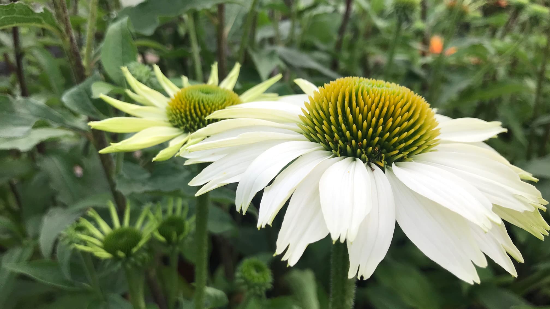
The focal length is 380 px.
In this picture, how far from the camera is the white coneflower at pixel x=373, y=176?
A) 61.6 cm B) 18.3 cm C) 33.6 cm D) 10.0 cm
D) 10.0 cm
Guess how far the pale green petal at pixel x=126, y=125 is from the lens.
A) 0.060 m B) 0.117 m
B) 0.117 m
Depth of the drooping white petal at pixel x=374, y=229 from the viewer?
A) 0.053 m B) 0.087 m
B) 0.087 m
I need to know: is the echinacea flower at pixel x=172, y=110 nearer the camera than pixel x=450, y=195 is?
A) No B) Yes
A) No
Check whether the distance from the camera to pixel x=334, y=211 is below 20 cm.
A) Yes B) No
A) Yes
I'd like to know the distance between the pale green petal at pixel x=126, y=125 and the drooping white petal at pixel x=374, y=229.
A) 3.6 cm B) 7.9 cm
B) 7.9 cm
